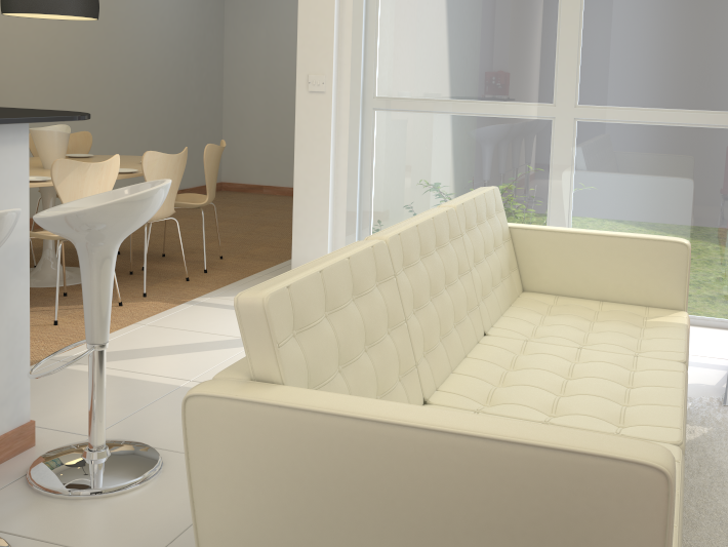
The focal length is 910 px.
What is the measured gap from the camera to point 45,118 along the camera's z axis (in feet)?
10.3

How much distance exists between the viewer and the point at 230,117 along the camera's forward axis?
1070cm

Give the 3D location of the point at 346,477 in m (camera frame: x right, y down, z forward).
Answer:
(-0.03, 0.39, 1.81)

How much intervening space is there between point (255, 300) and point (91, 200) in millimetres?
1554

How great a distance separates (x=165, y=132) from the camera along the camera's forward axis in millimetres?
9646

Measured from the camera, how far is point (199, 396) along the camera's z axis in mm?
1905

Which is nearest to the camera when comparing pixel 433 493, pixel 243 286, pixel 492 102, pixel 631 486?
pixel 631 486

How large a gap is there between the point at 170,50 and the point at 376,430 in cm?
846

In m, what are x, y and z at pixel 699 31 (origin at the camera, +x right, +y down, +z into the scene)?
(1.94, -1.39, 5.04)

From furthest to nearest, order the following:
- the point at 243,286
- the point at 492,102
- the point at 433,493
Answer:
1. the point at 243,286
2. the point at 492,102
3. the point at 433,493

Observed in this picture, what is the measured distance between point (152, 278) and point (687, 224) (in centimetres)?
348

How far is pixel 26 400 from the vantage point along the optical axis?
3428 mm

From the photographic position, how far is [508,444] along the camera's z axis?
169 centimetres

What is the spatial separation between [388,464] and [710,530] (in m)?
1.62

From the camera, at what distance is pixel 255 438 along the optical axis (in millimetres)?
1871

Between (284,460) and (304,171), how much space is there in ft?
13.7

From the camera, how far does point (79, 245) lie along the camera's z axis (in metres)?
3.06

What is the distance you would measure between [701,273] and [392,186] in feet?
6.52

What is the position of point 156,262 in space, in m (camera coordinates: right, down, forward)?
(-1.51, -0.09, 6.76)

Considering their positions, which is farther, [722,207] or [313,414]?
[722,207]

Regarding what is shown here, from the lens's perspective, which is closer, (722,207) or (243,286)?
(722,207)

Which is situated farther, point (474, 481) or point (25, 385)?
point (25, 385)

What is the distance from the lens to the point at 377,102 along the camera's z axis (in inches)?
228
